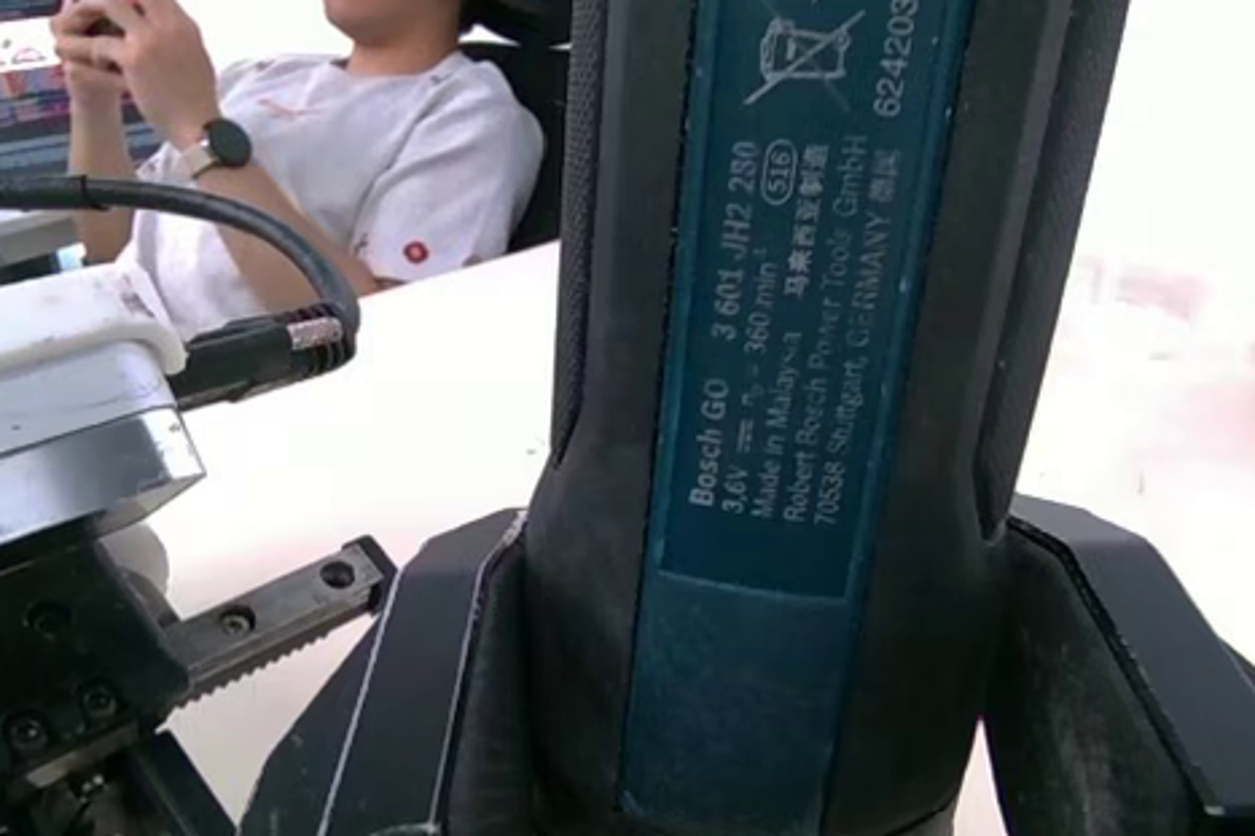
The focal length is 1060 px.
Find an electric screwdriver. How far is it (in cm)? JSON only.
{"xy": [842, 73], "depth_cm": 6.2}
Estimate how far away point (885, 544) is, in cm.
7.0
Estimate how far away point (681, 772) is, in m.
0.079
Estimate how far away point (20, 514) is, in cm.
11.6
